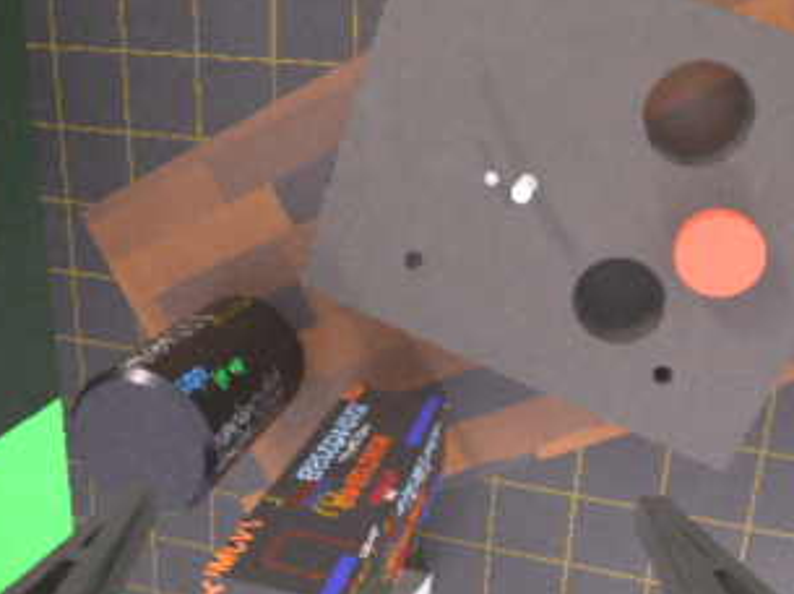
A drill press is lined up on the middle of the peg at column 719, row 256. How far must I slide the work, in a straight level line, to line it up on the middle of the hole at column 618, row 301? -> 1.9 in
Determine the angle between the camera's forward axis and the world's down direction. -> 25°
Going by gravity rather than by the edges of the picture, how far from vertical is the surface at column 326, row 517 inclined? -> 0°
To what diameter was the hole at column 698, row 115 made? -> 1.7 in
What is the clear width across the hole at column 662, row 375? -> 0.4 in
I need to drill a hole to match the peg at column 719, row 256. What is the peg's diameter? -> 1.4 in
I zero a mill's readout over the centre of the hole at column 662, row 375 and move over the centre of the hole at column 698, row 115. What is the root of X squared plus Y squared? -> 4.6 in
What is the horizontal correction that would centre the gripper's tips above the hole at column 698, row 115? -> 2.8 in
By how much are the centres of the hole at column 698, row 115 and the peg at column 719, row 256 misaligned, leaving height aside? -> 2.3 in
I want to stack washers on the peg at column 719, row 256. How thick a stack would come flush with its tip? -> 0.5 in
